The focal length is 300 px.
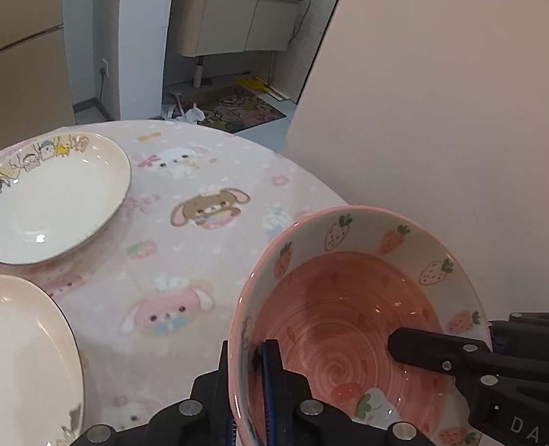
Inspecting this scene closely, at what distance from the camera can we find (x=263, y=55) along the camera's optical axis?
202.0 cm

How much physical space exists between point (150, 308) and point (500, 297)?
496 mm

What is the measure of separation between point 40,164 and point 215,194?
0.241 meters

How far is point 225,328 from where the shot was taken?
25.2cm

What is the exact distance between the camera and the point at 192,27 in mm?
1209

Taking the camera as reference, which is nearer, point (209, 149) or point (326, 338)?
point (326, 338)

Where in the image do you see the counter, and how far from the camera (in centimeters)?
[161, 284], 26.2 centimeters

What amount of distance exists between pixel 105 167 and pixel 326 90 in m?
0.378

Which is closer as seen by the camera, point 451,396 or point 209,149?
point 451,396

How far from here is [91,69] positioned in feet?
4.385

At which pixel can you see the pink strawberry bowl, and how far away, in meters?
(352, 328), 0.140 meters

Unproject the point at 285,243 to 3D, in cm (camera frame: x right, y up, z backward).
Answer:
(0.4, -0.7, -10.3)

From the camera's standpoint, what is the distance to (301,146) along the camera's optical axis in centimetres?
59.3

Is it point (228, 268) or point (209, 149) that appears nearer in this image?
point (228, 268)

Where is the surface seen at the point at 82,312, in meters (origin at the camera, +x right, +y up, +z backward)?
(-0.171, -0.075, -0.220)

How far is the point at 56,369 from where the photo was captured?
180 millimetres

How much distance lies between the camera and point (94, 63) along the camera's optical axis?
131.3 centimetres

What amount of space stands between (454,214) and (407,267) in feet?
1.144

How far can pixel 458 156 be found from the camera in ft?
1.213
